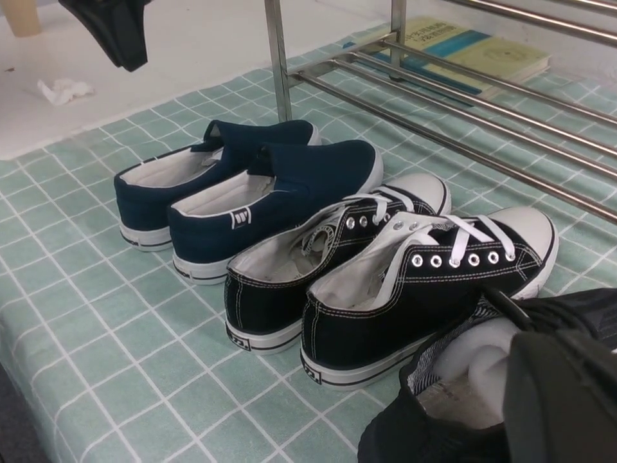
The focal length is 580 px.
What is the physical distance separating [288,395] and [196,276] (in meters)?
0.162

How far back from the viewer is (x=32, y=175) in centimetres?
74.0

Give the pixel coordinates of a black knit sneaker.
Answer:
[569, 328]

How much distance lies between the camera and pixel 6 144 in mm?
832

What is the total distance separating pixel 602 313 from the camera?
435 millimetres

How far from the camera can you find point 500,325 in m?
0.390

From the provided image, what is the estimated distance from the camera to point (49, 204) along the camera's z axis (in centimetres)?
68.5

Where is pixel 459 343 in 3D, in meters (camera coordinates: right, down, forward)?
(0.108, 0.080, 0.414)

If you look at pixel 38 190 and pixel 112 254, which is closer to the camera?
pixel 112 254

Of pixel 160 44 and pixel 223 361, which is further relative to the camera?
pixel 160 44

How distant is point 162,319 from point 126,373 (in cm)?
6.3

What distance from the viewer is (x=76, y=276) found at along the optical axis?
0.583m

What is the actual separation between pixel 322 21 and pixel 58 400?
0.926 metres

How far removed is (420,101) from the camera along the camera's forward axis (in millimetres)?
856

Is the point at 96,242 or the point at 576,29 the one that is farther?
the point at 96,242

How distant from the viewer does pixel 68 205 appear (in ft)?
2.241

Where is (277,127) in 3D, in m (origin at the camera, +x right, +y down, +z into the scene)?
(-0.036, -0.122, 0.683)

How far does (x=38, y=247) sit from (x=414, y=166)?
439 mm
